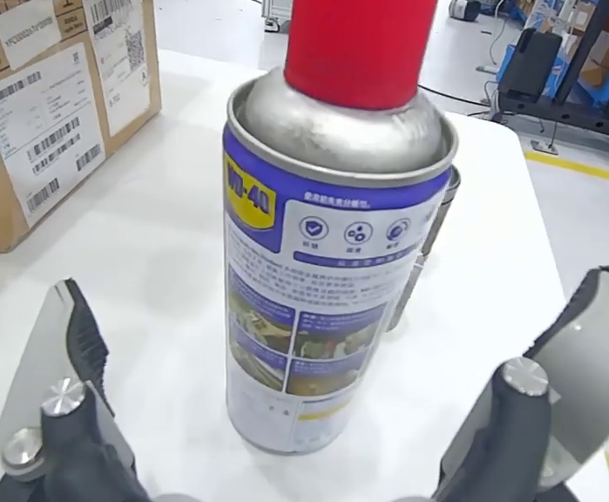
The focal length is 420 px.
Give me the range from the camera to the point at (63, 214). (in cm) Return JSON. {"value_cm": 30.3}
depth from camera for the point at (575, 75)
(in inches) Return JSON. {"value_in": 74.9}
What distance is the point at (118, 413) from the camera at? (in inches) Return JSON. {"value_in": 8.0}
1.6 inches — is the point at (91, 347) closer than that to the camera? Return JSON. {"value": false}
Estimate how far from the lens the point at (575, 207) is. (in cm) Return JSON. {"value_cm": 162.4}
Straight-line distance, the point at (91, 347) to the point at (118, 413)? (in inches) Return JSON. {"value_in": 4.9}
